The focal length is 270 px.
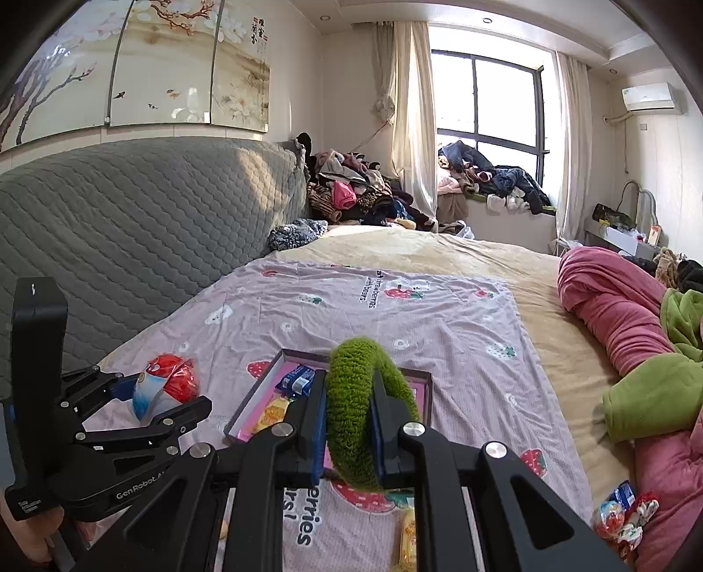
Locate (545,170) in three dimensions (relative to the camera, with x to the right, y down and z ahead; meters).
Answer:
(2.439, -1.702, 2.358)

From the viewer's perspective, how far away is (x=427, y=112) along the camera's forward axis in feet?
6.431

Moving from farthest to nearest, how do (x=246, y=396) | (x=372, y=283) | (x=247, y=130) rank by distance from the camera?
1. (x=247, y=130)
2. (x=372, y=283)
3. (x=246, y=396)

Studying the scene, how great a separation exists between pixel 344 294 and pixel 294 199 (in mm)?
1025

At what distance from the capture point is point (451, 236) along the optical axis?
4.812ft

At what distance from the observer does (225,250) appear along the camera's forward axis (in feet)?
3.321

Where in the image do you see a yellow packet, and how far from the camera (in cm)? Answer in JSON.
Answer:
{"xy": [273, 412], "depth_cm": 40.1}

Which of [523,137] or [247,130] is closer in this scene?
[247,130]

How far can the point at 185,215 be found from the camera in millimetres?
793

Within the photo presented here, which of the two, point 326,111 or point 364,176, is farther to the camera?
point 326,111

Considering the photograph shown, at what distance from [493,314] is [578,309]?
32.7 cm

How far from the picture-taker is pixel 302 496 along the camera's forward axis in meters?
0.299

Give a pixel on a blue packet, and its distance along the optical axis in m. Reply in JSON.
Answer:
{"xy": [297, 379], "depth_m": 0.470}

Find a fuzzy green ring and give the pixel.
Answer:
(365, 409)

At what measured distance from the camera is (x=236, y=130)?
4.047 feet

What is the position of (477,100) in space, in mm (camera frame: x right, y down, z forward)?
(1571, -2525, 2291)

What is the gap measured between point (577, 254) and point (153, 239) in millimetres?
1379

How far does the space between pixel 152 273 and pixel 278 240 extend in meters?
0.704

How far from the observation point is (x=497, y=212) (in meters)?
2.342

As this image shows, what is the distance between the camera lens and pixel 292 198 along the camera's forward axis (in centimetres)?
151.4
